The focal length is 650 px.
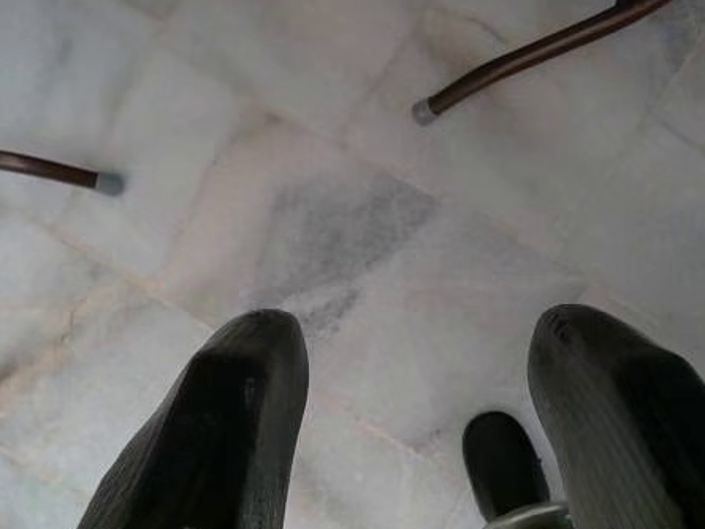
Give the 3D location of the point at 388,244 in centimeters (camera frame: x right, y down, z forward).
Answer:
(4.2, -2.1, 72.3)

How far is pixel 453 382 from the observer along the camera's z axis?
2.219 feet

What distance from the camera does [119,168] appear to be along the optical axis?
80.7cm

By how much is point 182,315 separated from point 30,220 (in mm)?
243

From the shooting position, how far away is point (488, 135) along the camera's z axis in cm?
73.1

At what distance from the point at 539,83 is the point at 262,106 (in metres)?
0.327

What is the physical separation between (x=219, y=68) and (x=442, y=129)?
0.963ft

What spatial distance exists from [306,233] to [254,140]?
136 millimetres

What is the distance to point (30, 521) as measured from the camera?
72.8 cm

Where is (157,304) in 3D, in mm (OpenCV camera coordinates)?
(-225, 48, 756)

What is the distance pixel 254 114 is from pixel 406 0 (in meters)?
0.231

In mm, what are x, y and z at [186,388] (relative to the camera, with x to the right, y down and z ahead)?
(-18, 14, 70)

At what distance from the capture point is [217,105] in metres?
0.804

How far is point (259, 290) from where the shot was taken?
0.737 m

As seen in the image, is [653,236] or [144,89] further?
[144,89]

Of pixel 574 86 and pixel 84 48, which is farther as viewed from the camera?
pixel 84 48

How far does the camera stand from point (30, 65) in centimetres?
87.2

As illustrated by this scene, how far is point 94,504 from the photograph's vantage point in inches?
2.50

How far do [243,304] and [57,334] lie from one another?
0.758 feet

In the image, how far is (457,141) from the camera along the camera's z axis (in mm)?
736

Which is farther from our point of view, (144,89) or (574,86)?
(144,89)
